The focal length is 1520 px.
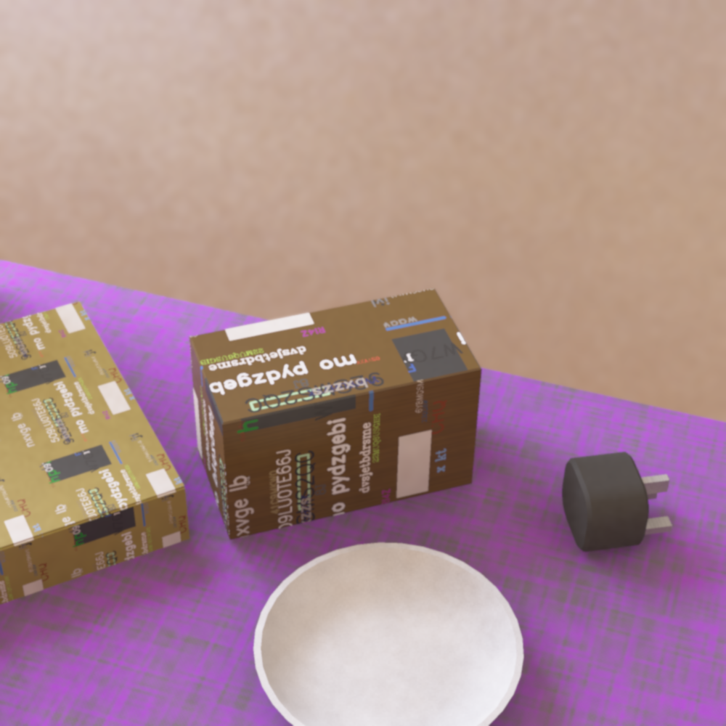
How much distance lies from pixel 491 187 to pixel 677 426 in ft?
0.891

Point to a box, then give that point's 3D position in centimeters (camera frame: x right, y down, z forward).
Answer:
(335,411), at (-1.3, 2.2, 70.3)

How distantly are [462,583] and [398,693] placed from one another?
6.2cm

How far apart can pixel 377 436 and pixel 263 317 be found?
1.461ft

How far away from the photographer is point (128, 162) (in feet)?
3.607

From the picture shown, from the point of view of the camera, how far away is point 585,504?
713mm

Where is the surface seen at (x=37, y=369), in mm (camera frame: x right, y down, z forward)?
(-165, 4, 775)

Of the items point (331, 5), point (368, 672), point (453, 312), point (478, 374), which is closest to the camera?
point (368, 672)

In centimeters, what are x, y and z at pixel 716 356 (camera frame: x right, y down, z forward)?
(24.2, -0.4, 104.3)

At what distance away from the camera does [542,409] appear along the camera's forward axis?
810 mm

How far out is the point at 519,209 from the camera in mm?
1017

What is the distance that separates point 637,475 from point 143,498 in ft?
0.762

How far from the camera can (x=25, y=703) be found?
665 millimetres

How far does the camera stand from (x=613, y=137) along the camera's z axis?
0.960 m

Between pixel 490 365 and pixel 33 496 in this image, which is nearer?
pixel 33 496

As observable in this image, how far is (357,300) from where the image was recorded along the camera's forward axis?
3.654 ft

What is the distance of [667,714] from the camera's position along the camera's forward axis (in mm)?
665

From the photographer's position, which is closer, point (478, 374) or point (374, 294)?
point (478, 374)
